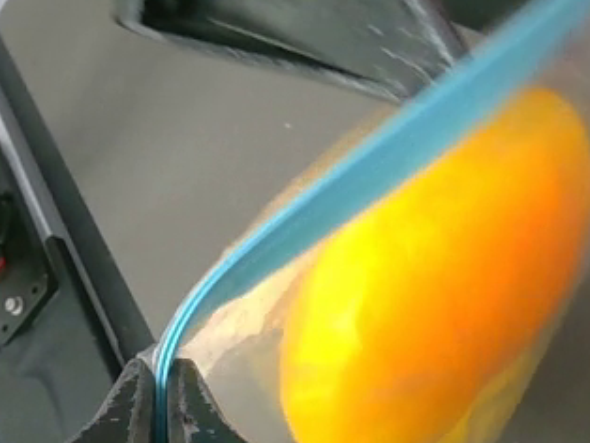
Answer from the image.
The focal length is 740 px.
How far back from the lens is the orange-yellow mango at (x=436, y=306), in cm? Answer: 18.6 centimetres
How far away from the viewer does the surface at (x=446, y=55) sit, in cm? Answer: 16.4 centimetres
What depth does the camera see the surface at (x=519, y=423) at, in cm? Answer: 29.6 centimetres
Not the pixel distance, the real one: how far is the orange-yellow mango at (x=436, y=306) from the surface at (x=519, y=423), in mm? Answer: 134 millimetres
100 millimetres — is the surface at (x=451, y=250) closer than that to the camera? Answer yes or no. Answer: no
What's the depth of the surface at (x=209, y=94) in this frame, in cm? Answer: 46.7 centimetres
